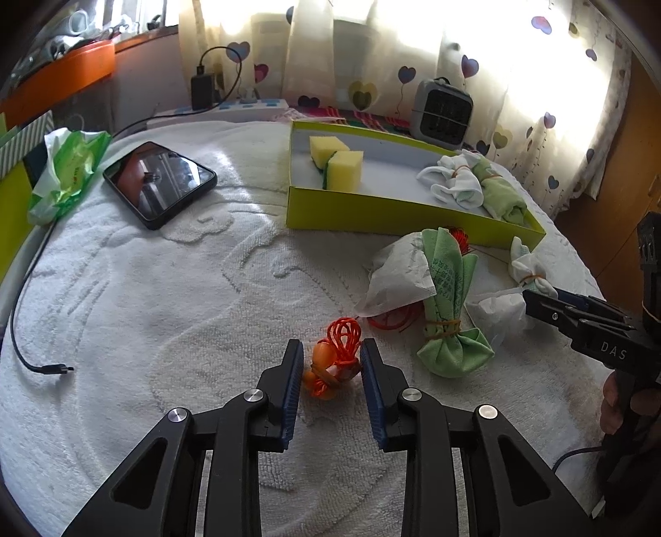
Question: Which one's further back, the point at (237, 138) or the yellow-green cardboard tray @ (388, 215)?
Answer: point at (237, 138)

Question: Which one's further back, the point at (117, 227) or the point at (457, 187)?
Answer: point at (457, 187)

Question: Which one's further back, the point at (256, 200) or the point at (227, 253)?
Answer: point at (256, 200)

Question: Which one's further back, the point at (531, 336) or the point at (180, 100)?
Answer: point at (180, 100)

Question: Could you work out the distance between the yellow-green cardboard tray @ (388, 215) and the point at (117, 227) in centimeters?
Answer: 22.2

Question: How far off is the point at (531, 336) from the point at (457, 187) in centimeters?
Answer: 16.1

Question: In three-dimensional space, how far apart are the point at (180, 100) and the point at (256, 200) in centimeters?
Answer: 40.6

